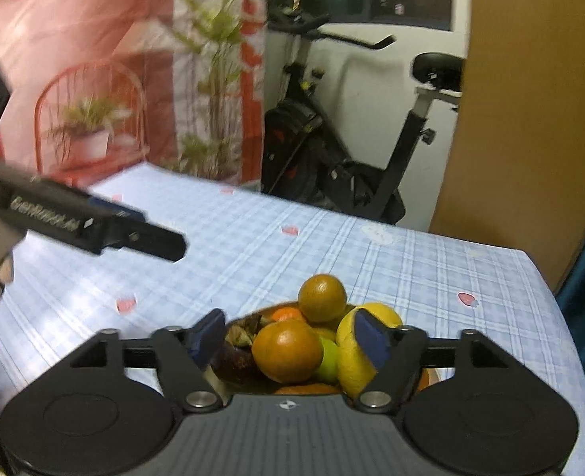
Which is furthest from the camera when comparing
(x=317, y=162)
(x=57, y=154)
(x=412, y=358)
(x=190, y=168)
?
(x=317, y=162)

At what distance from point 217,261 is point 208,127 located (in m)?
0.869

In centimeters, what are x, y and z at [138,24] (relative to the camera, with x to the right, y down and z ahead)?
(-50.1, -70.0, 68.6)

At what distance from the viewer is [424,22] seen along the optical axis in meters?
0.916

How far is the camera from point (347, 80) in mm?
1259

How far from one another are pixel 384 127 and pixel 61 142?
1274 millimetres

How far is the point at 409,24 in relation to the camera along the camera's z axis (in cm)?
93.8

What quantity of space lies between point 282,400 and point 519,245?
575 mm

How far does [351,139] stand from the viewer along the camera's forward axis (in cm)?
136.5

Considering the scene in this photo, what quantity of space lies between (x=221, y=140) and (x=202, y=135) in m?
0.087

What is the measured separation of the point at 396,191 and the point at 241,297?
2.841ft

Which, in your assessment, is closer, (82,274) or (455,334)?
(455,334)

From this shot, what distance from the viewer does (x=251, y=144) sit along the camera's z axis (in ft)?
4.014

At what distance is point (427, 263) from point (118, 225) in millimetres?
375

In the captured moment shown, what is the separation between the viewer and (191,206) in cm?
48.6

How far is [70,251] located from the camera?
357 mm

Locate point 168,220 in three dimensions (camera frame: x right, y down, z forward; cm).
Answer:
(-19.8, -2.9, 44.4)

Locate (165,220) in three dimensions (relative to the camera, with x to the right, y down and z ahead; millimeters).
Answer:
(-202, -28, 443)

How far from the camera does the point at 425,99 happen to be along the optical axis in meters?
0.773

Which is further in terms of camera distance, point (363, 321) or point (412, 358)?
point (363, 321)

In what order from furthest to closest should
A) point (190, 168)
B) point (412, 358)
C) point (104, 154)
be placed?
point (190, 168), point (104, 154), point (412, 358)

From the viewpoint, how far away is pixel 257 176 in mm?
1330

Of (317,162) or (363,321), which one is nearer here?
(363,321)
